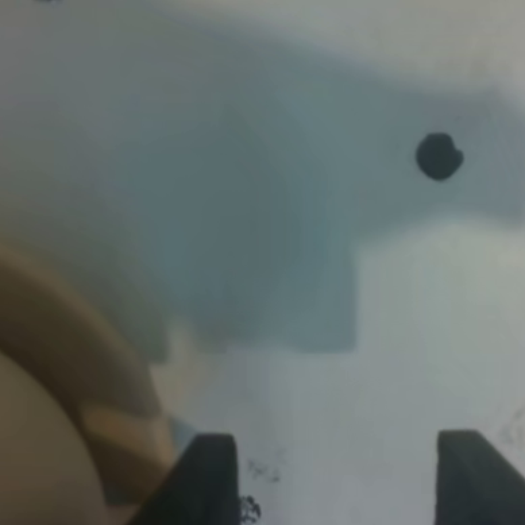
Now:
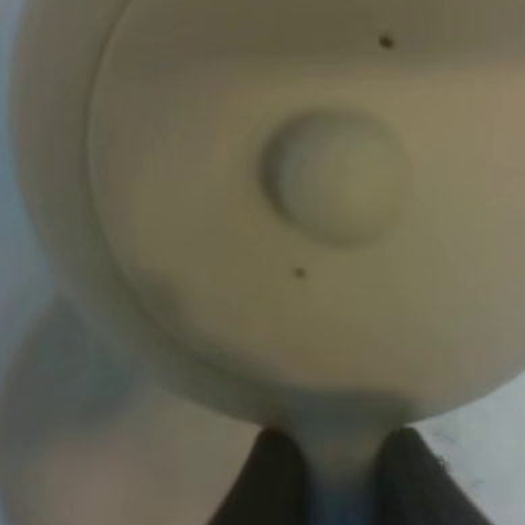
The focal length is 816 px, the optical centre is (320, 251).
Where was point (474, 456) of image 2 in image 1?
[319, 485]
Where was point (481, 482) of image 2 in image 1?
[323, 515]
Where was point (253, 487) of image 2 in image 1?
on the gripper
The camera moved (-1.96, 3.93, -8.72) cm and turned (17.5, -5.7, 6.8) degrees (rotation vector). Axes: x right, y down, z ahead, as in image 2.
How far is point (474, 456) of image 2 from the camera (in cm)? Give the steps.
In image 1: (319, 485)
Lens distortion: small
Without the rotation = (319, 485) rotated by (-17.5, 5.7, -6.8) degrees = (456, 787)
Parallax in y = 787 - 456 = 331 px
Pixels from centre = 787 - 251 = 536 px
Depth = (focal length · move down - pixels from centre · move ahead) / parallax = (816 · 3.93 - 536 · (-8.72)) / 331 = (3206.88 - (-4673.92)) / 331 = 7880.8 / 331 = 23.8 cm
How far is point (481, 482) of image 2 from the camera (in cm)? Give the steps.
In image 1: (323, 515)
Lens distortion: small
Without the rotation = (323, 515) rotated by (-17.5, 5.7, -6.8) degrees = (466, 827)
Parallax in y = 827 - 482 = 345 px
Pixels from centre = 827 - 251 = 576 px
Depth = (focal length · move down - pixels from centre · move ahead) / parallax = (816 · 3.93 - 576 · (-8.72)) / 345 = (3206.88 - (-5022.72)) / 345 = 8229.6 / 345 = 23.9 cm
